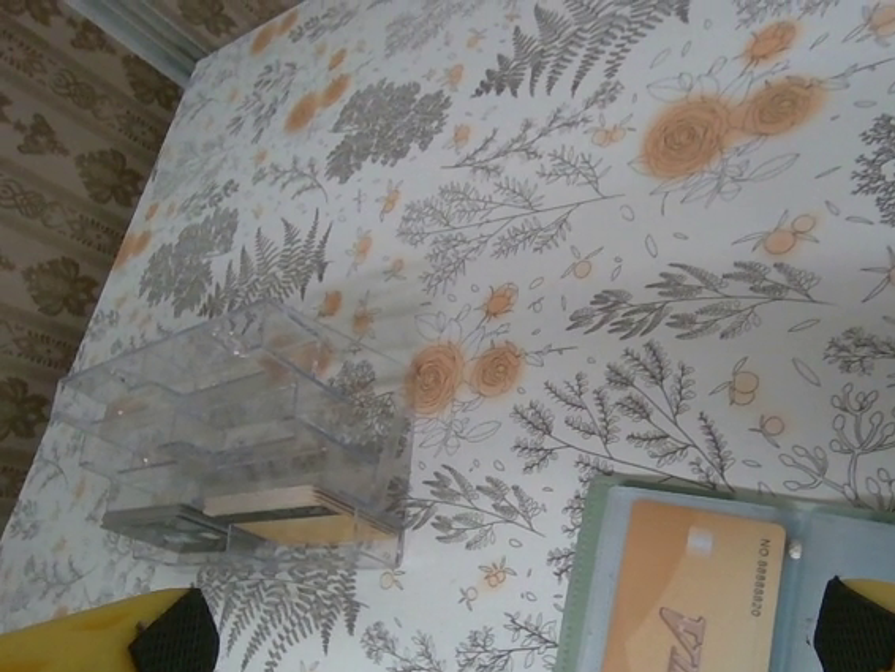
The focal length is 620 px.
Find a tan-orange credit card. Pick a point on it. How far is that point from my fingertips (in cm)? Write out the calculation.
Where the fingertips would meet: at (518, 614), depth ≈ 9.3 cm
Tan-orange credit card: at (690, 636), depth ≈ 20.6 cm
Ahead = object depth − fingertip depth = 20.6 − 9.3 = 11.3 cm
Right of the fingertips ≈ 5.9 cm
Down from the fingertips ≈ 5.1 cm
Straight-line distance = √(ahead² + right² + down²) = √(11.3² + 5.9² + 5.1²) = 13.7 cm
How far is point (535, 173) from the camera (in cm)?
33.8
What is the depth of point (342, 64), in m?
0.51
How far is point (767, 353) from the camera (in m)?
0.23
